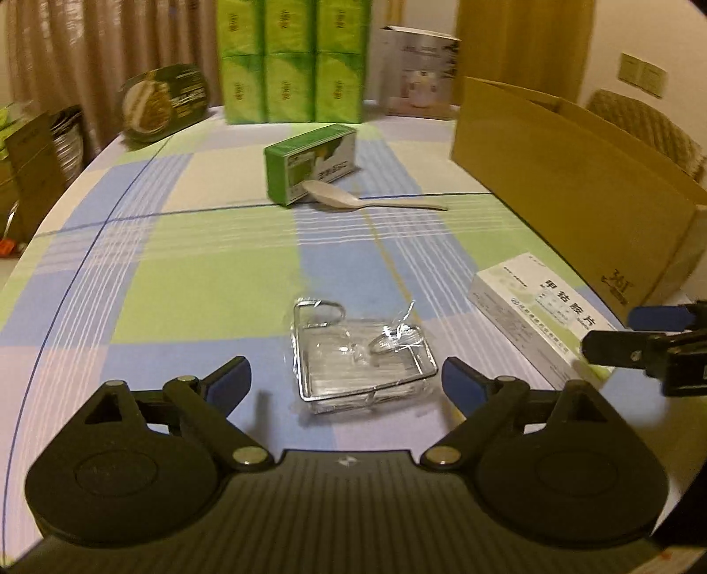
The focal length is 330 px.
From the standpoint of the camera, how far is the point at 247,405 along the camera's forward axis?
167mm

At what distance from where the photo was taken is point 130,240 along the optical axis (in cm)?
27.0

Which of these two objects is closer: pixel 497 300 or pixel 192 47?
pixel 497 300

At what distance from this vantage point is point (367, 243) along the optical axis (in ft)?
0.93

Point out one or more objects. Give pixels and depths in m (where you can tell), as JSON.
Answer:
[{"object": "round food tub", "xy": [164, 102], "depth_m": 0.444}, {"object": "plastic-wrapped wire rack", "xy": [363, 358]}, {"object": "medicine box", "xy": [530, 314], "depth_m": 0.192}, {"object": "beige spoon", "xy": [354, 201], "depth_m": 0.326}, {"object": "humidifier box", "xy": [420, 75], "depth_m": 0.526}, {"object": "green box", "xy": [312, 164], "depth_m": 0.317}]

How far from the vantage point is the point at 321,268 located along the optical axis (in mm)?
255

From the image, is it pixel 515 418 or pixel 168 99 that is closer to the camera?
pixel 515 418

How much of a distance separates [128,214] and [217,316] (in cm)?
20.4

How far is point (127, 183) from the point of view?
35.5 centimetres

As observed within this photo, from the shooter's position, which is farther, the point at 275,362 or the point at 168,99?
the point at 168,99

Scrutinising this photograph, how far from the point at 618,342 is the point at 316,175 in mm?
304

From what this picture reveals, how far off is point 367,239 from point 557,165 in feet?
0.66

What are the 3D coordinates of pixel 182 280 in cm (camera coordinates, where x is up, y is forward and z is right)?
(0.1, 23.6, -12.9)

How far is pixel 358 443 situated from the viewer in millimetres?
156

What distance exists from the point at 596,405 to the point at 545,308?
14.7 cm

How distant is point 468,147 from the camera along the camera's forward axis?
39.3 cm

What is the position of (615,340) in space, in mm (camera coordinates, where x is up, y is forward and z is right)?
(-30, 127, 138)

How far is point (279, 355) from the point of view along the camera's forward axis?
0.635 feet
